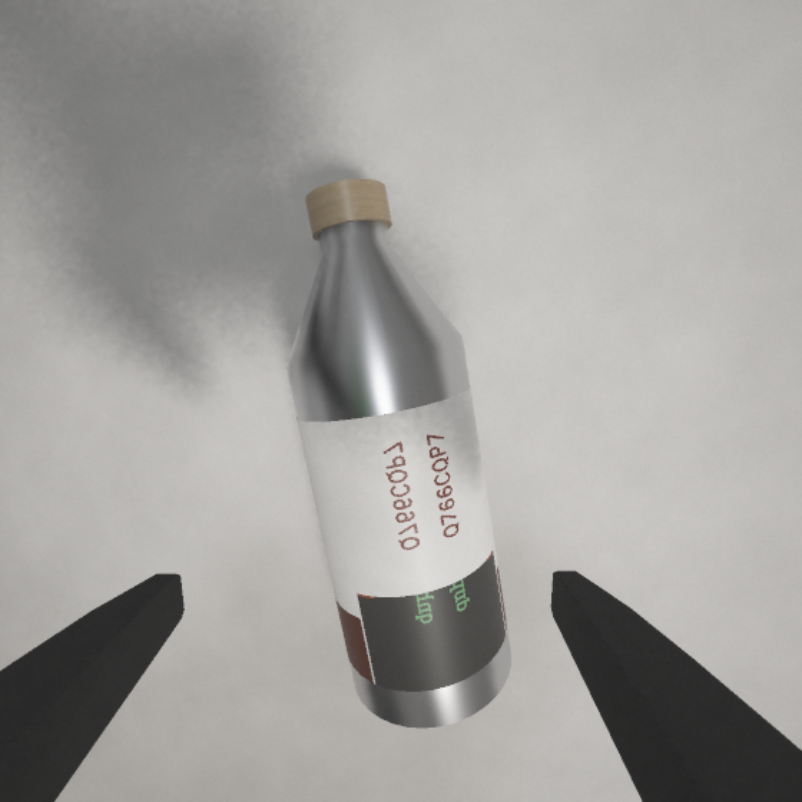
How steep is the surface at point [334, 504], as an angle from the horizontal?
35 deg
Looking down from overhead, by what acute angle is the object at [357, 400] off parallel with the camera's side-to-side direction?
80 deg
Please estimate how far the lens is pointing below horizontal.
79 deg
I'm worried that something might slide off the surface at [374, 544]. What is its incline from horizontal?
11 deg
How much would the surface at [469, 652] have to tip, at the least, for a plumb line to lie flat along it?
58 deg
